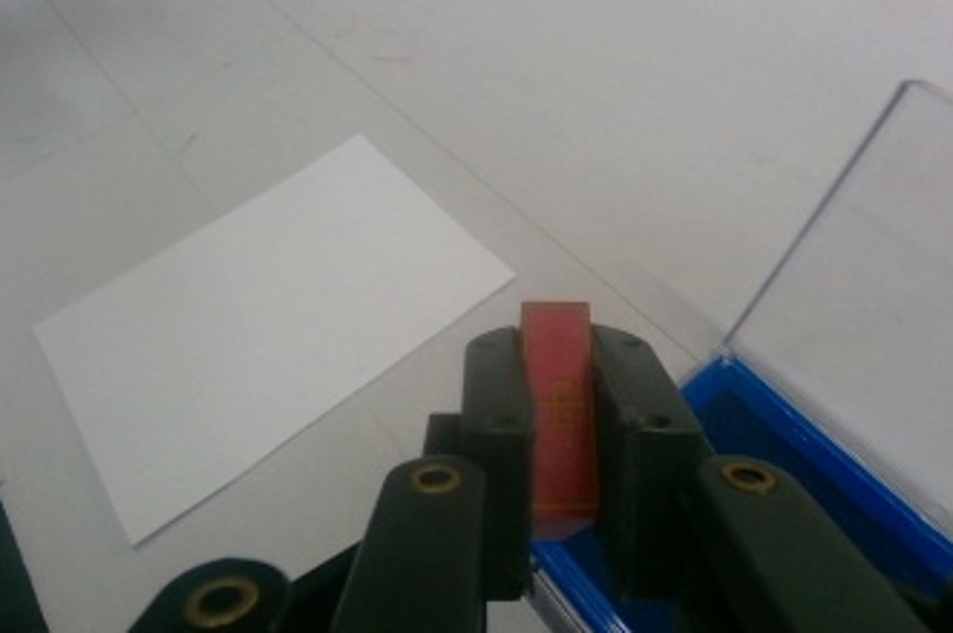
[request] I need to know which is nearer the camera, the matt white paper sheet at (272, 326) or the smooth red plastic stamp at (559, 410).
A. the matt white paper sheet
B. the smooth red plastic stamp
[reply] B
